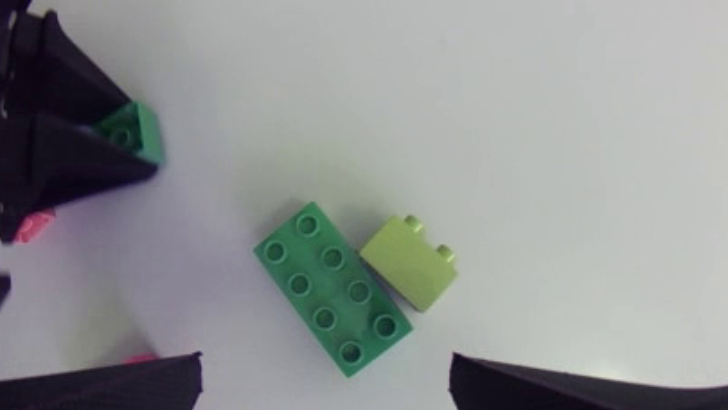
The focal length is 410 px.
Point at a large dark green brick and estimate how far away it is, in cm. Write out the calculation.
Pixel: (331, 292)
Edge pixels: (283, 223), (382, 356)
Span in the image = √((382 - 283)² + (356 - 223)²) = 166 px
Real span ≈ 6.3 cm
Distance = focal length × real span / span in the image = 410 × 6.3 / 166 = 15.6 cm
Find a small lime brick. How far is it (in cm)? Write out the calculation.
Pixel: (412, 258)
Edge pixels: (380, 229), (444, 290)
Span in the image = √((444 - 380)² + (290 - 229)²) = 88 px
Real span ≈ 3.0 cm
Distance = focal length × real span / span in the image = 410 × 3.0 / 88 = 14.0 cm
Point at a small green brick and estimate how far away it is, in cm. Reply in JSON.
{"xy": [132, 128], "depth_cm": 17.7}
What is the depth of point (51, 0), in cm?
23.6
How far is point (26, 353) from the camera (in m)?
0.200
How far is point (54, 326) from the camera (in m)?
0.197
